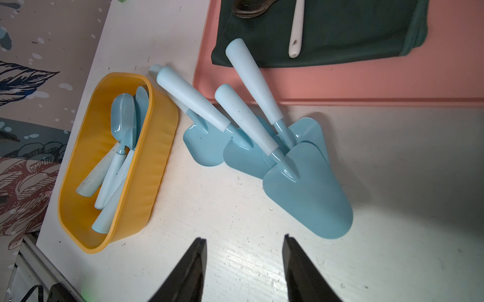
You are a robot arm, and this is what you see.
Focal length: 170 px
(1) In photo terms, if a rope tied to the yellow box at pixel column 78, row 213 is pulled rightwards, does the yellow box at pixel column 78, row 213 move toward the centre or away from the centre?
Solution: Toward the centre
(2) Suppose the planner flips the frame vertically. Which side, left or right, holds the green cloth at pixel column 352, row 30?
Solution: Right
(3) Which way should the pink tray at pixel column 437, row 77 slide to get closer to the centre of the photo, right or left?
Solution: Left
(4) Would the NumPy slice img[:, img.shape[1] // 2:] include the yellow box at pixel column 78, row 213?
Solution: No
